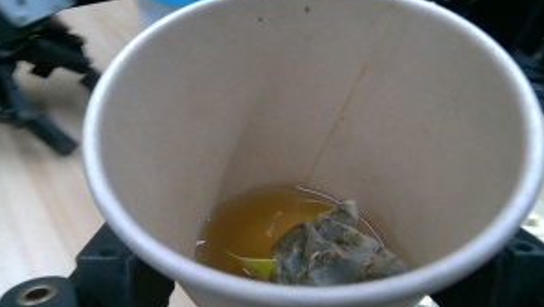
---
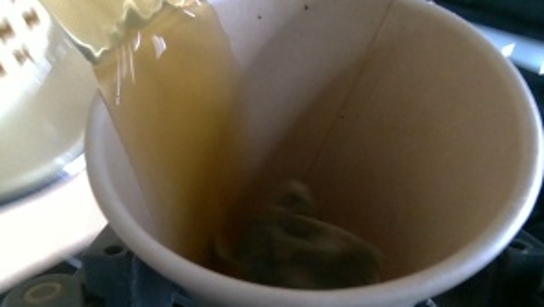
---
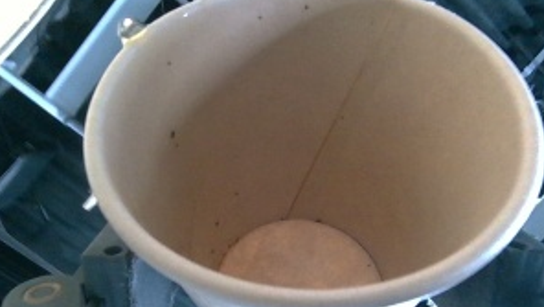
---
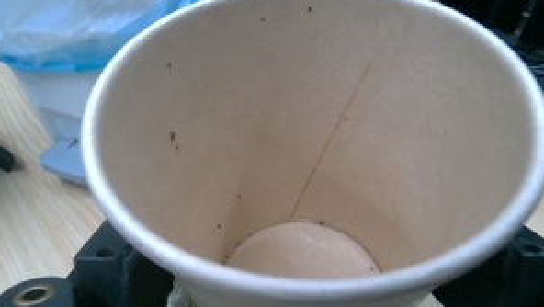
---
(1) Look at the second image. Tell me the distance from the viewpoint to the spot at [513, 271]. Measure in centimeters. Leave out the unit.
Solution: 6.6
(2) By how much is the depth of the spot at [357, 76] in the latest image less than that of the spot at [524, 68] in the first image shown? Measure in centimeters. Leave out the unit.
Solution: 187.8
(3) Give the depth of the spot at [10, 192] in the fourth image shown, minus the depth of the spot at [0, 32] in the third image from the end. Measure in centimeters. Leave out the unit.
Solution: 25.5
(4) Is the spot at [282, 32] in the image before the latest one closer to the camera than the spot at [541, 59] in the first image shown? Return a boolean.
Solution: true
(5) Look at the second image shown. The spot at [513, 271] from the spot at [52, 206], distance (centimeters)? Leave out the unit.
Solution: 35.6
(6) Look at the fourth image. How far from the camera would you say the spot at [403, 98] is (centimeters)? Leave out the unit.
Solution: 8.8
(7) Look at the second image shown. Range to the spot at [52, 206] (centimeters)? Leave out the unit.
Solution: 33.6
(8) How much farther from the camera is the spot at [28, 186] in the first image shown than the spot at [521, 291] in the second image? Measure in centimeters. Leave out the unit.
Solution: 25.7
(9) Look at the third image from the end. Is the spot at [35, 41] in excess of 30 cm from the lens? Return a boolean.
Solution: false
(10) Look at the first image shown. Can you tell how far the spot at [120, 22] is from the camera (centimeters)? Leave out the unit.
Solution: 54.2
